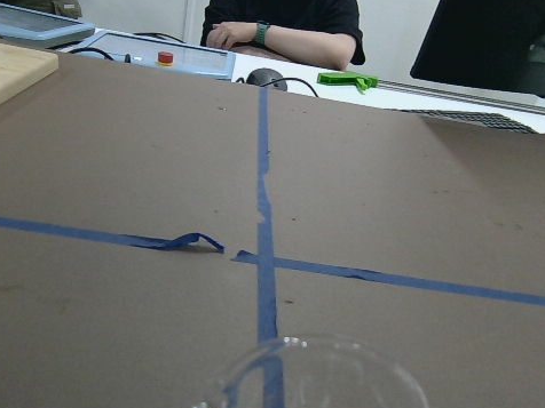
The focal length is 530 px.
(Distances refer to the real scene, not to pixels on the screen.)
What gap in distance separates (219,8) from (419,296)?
136.5 cm

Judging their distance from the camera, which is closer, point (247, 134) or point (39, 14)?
point (247, 134)

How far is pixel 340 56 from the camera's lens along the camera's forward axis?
1.433 meters

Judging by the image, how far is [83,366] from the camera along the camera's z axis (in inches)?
8.89

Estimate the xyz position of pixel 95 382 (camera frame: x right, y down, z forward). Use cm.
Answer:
(-7.3, 7.4, 22.0)

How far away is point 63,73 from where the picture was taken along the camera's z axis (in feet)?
1.875

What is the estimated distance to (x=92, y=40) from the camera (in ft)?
3.377

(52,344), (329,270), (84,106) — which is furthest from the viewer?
(84,106)

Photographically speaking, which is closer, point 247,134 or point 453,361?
point 453,361

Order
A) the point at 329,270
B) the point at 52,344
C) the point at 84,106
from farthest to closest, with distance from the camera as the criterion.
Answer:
the point at 84,106 → the point at 329,270 → the point at 52,344

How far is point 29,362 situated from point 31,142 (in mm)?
235

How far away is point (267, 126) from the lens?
0.551 m

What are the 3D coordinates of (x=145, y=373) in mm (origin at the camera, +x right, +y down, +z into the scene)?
(-54, 73, 229)

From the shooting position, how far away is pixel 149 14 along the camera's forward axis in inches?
94.28

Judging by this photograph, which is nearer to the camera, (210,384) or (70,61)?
(210,384)

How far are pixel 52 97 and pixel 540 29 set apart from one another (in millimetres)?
657

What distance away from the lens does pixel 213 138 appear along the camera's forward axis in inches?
19.23

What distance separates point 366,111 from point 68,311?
0.497m

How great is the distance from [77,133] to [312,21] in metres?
1.174

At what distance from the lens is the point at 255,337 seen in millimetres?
262

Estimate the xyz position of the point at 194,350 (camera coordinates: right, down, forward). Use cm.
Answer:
(-3.6, 6.8, 24.7)

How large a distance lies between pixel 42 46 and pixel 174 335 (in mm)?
913

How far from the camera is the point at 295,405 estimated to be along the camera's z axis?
228mm
